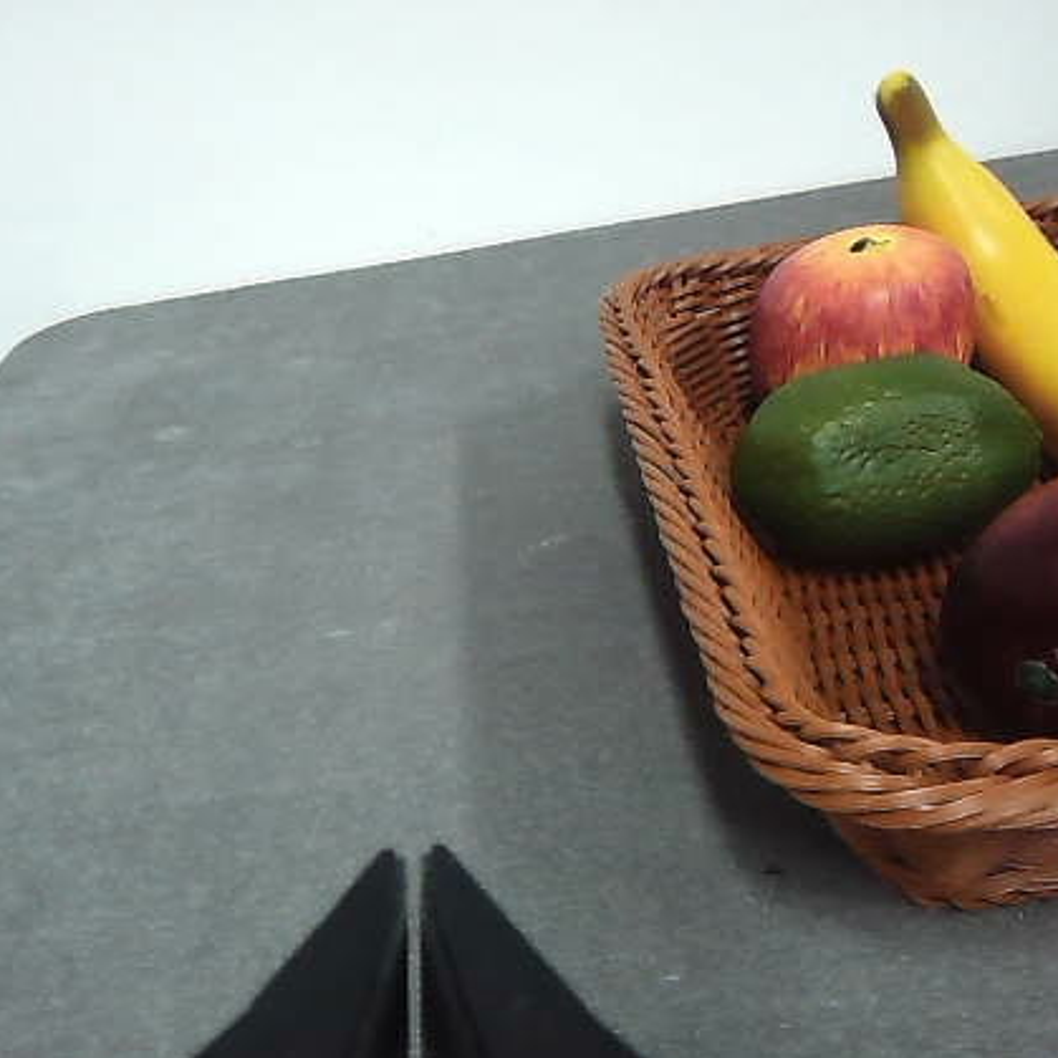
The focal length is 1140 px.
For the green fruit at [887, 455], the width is 5.6 cm.
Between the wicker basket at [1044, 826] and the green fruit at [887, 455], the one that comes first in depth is the wicker basket.
